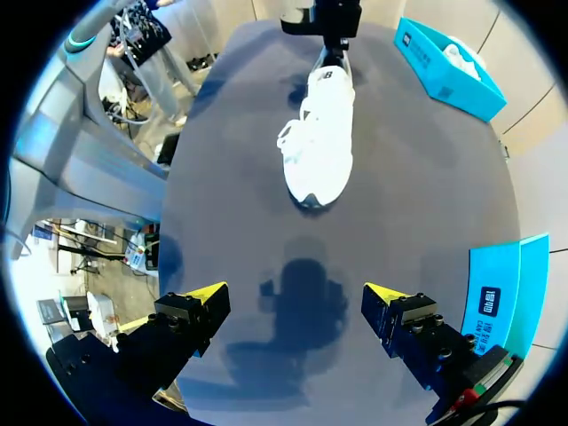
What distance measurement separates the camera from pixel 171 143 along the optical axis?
82.5 centimetres

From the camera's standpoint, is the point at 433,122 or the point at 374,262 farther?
the point at 433,122

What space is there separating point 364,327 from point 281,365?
0.516 feet

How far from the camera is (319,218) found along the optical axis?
29.5 centimetres

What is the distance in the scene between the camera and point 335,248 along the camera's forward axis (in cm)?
28.5

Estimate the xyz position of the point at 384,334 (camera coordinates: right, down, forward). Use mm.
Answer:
(43, 57, 71)

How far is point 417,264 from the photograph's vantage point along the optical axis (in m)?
0.27

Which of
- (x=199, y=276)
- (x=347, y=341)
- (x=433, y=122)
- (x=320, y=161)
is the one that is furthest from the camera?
(x=433, y=122)

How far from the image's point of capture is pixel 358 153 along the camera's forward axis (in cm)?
31.2

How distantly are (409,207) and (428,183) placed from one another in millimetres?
74

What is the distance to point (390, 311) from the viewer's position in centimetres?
7.0

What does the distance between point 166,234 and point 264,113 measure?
0.32m

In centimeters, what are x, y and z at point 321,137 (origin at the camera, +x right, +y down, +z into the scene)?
(3.4, -10.8, 23.2)

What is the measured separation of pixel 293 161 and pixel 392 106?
303 mm

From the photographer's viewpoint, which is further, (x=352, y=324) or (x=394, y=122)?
(x=394, y=122)

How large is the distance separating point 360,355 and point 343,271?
163 mm

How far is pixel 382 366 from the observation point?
0.24 meters

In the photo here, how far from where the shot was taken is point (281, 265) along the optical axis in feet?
0.94

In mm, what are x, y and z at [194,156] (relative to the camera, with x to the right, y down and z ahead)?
(-213, -129, 336)

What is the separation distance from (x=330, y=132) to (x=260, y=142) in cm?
15.2

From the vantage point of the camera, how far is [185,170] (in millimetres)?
331

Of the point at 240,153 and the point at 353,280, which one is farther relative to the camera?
the point at 240,153

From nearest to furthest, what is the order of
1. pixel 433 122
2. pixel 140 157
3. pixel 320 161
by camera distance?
1. pixel 320 161
2. pixel 433 122
3. pixel 140 157
